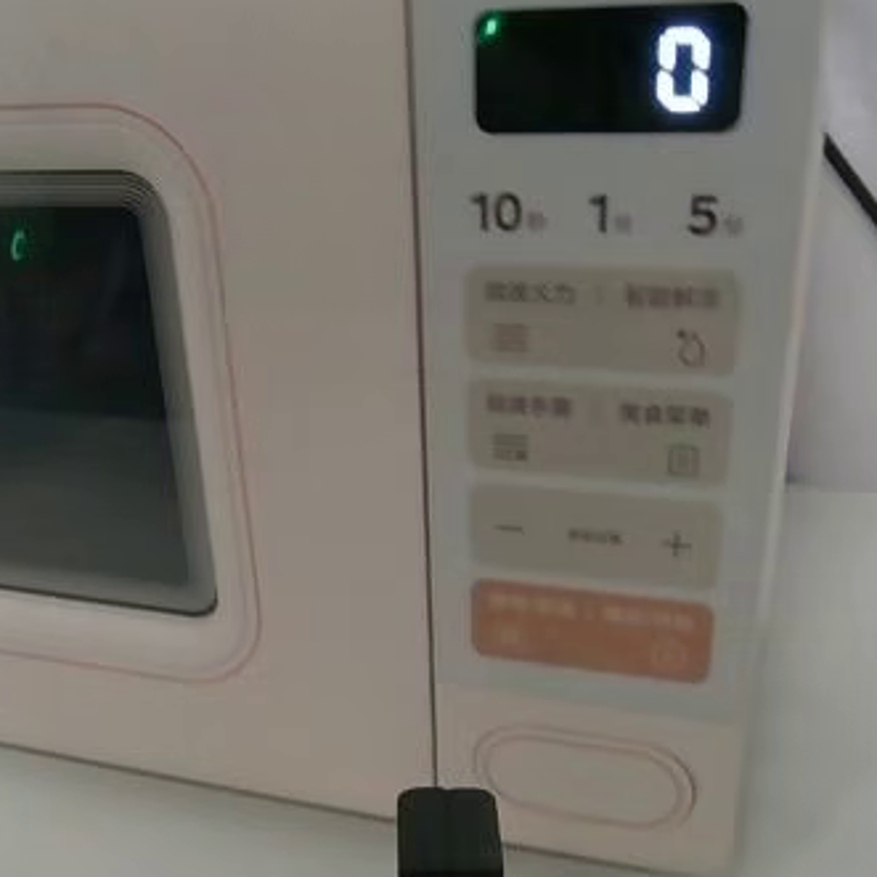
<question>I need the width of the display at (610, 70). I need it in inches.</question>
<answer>about 0.9 inches</answer>
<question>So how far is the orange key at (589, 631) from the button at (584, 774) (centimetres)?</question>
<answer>about 4.5 centimetres</answer>
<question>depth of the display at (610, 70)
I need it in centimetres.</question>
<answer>about 20.6 centimetres</answer>
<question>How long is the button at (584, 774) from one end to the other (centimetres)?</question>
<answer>about 5.9 centimetres</answer>
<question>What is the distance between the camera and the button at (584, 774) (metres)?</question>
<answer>about 0.278 metres</answer>
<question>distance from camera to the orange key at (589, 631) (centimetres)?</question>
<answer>about 26.0 centimetres</answer>
